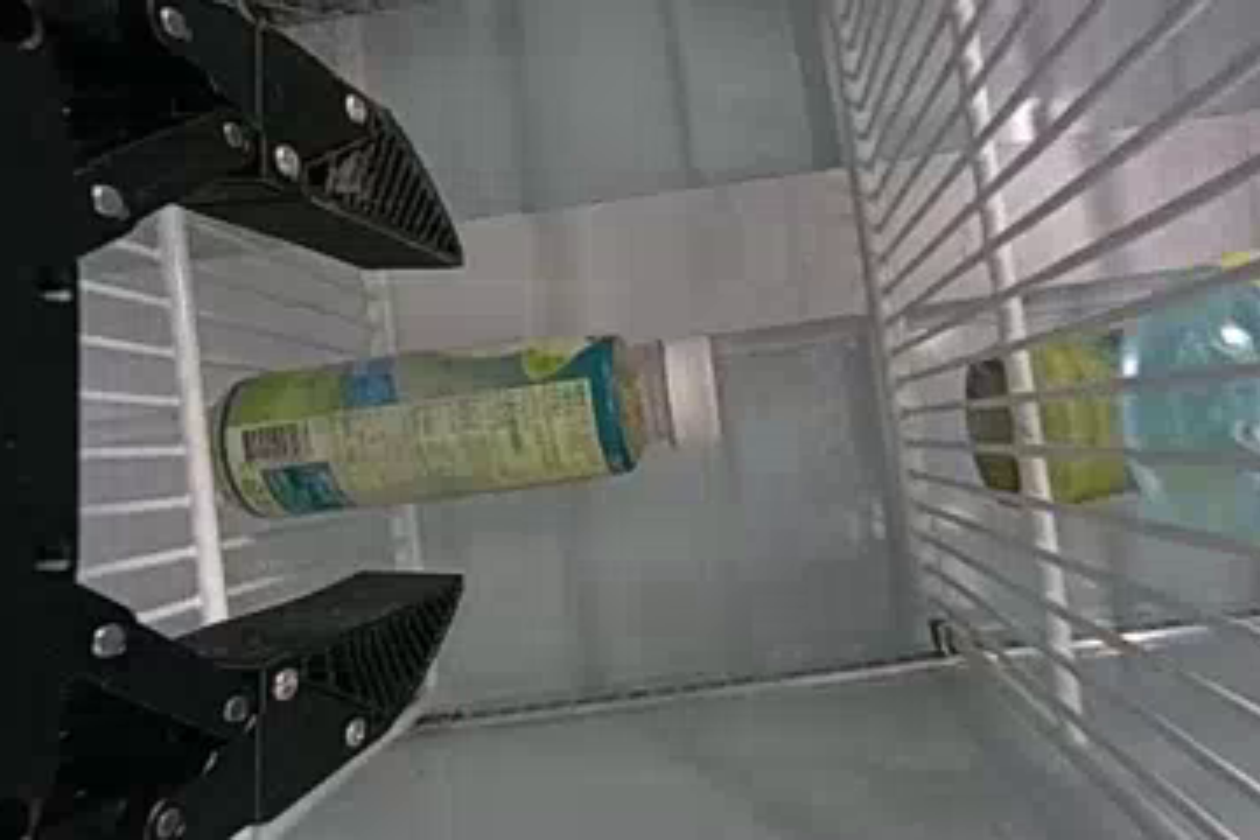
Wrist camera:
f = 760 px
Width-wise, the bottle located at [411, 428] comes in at 5 cm.
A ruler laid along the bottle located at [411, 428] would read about 16 cm.
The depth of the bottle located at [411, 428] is 27 cm.
